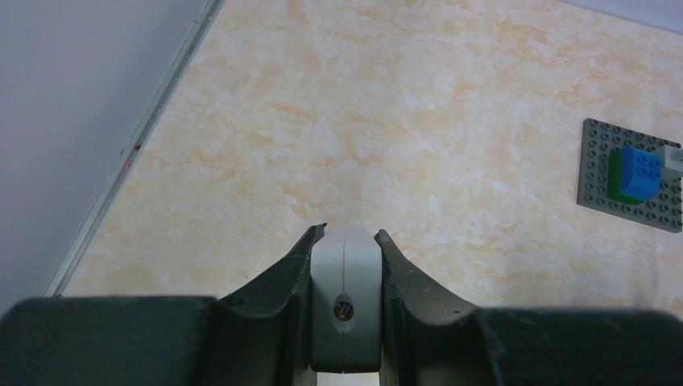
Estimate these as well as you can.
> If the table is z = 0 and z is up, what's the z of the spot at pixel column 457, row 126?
0.0 cm.
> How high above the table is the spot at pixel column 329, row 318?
30.9 cm.
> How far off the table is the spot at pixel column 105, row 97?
3.8 cm.
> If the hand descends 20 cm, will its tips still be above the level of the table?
Yes.
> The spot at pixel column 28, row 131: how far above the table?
9.0 cm.
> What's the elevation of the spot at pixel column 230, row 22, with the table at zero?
0.0 cm.
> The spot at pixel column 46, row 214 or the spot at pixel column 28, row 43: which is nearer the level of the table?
The spot at pixel column 46, row 214.
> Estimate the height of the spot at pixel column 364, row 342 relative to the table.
30.9 cm.
